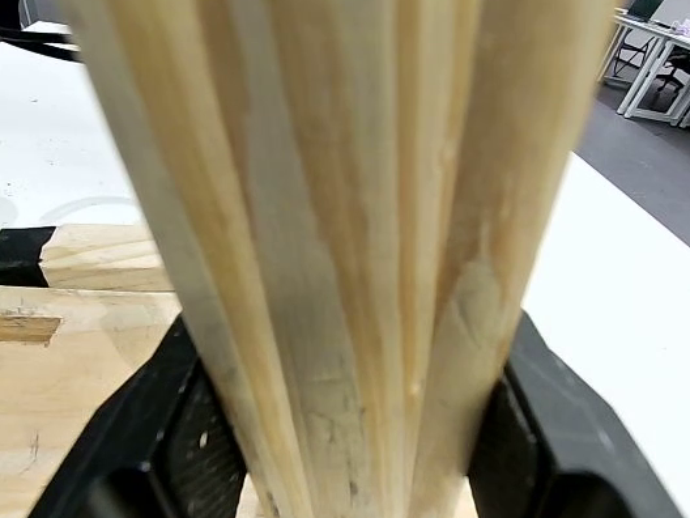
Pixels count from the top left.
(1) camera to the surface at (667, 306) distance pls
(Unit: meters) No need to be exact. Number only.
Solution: 0.29
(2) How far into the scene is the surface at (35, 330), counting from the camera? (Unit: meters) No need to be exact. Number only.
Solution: 0.18
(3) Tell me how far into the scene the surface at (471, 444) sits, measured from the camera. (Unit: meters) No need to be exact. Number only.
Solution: 0.07
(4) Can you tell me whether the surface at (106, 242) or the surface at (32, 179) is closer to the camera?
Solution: surface at (106, 242)
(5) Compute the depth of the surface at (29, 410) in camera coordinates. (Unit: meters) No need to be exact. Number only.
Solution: 0.15
